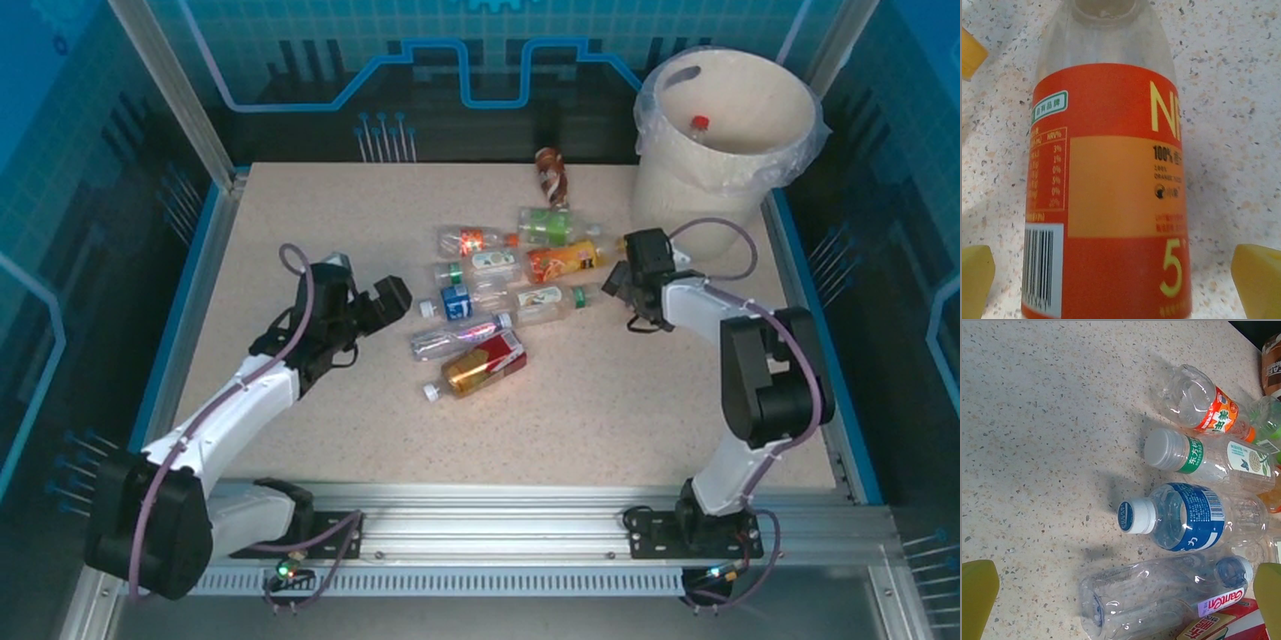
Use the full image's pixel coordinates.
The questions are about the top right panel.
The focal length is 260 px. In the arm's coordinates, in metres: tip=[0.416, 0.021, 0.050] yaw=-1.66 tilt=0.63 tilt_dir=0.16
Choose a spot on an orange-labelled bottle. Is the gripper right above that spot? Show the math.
Orange-labelled bottle: pixel (1107, 187)
Going straight down, the gripper lands at: (1111, 258)
Error right in the picture: about 0.003 m
Error up in the picture: about 0.024 m
Picture right, in the arm's axes = (cos(yaw), sin(yaw)) = (cos(-1.66), sin(-1.66)) = (-0.089, -0.996)
Picture up, in the arm's axes = (-sin(yaw), cos(yaw)) = (0.996, -0.089)
Move = error right * picture right + error up * picture up = 0.003 * (-0.089, -0.996) + 0.024 * (0.996, -0.089) = (0.024, -0.005) m
Goal = tip + move = (0.416, 0.021) + (0.024, -0.005) = (0.440, 0.016) m
Distance to move = sqrt(0.024^2 + (-0.005)^2) = 0.025 m
Lined up (within 0.02 m)? 0.025 >= 0.02, so no
